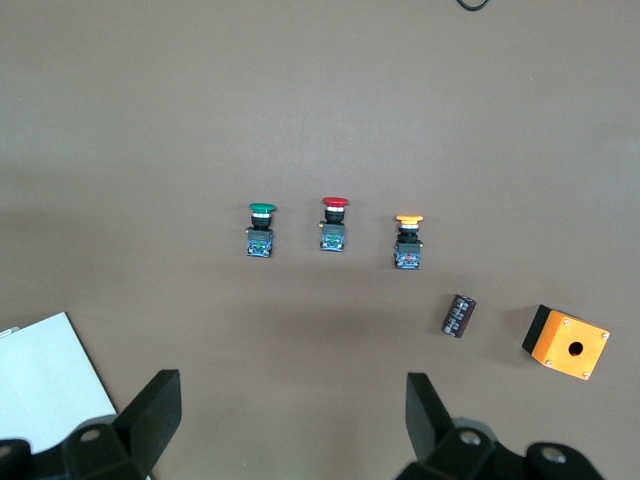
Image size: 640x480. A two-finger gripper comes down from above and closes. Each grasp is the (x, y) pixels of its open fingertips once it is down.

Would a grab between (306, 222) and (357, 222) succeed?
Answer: Yes

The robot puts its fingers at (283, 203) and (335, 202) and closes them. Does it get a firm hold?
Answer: No

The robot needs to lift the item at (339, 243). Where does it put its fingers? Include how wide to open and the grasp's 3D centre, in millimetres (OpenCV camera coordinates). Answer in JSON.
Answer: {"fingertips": [[314, 222], [350, 225]], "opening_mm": 55, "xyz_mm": [15, -27, 590]}

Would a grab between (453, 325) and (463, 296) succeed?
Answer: No

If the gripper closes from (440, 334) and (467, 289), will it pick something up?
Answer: Yes

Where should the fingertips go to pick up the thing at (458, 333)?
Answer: [[437, 303], [477, 323]]

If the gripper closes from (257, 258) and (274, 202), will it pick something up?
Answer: Yes

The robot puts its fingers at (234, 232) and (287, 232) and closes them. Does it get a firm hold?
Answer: Yes

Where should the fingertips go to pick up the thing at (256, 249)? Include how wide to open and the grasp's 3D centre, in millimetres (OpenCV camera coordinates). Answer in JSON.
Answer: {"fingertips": [[242, 227], [280, 231]], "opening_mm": 59, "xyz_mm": [-94, -18, 594]}

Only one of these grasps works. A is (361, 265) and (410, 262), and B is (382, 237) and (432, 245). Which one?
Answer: B

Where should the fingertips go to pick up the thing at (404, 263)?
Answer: [[388, 240], [425, 241]]

